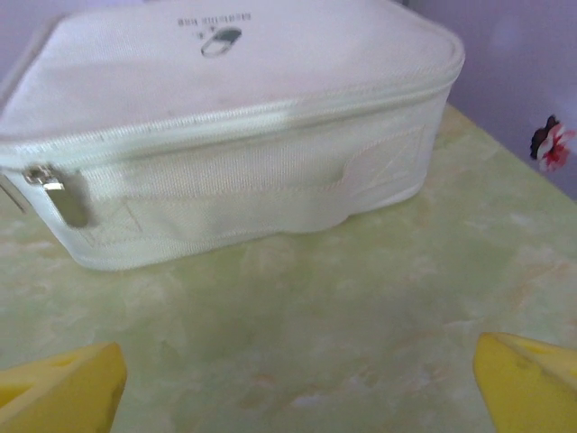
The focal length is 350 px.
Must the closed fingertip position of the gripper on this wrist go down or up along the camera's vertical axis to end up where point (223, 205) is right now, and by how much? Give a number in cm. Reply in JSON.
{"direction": "up", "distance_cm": 4.3}

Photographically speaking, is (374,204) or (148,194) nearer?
(148,194)

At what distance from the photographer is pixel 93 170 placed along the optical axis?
154 mm

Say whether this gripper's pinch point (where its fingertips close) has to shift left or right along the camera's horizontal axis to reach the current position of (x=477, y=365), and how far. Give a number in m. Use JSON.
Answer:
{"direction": "right", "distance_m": 0.048}

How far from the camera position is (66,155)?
14.7 centimetres

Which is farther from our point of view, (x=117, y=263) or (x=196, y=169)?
(x=117, y=263)

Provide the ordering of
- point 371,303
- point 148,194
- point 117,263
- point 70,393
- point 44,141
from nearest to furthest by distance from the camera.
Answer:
point 70,393 < point 44,141 < point 148,194 < point 371,303 < point 117,263

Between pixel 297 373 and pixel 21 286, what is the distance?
0.576 feet

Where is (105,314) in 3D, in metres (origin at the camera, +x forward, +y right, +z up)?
(0.194, -0.104, -0.054)

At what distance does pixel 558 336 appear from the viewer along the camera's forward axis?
0.562 feet

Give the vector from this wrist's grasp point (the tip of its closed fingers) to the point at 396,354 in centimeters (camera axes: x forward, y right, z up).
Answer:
(7.7, 4.9, -3.0)

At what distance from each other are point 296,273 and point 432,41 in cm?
15.0

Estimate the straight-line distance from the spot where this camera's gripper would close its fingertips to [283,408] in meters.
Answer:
0.08

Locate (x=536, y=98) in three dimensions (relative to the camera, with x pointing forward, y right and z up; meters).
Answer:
(0.301, 0.213, 0.103)

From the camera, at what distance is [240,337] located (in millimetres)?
180

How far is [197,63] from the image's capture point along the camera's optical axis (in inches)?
7.93

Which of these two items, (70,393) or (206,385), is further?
(206,385)

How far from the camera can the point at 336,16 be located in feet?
0.79

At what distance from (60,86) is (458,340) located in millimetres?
247

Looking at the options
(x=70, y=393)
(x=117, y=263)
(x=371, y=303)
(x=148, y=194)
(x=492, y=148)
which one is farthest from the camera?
(x=492, y=148)

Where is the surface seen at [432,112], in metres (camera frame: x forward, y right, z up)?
(0.186, 0.075, 0.056)

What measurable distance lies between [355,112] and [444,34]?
0.279ft

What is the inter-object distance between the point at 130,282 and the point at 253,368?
9.4 cm

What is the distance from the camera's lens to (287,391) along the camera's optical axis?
0.528 ft

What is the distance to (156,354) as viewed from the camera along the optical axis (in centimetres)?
17.6

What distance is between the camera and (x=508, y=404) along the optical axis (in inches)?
3.15

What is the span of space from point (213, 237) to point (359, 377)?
0.357ft
